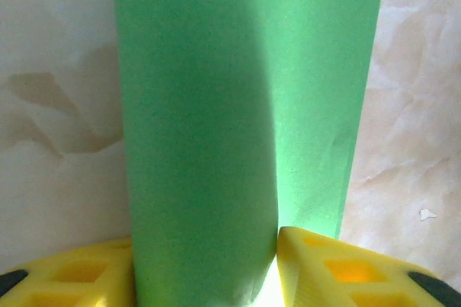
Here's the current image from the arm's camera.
From the jaws, how far left or right is the green sheet at column 244, row 43? (in m) Answer in a sentence. Answer: It's 0.007 m to the right.
How far is the green sheet at column 244, row 43 from the tool's pointing line, up or down, in the wrist camera image? (in m) Answer in a sentence. Answer: Move 0.059 m up.
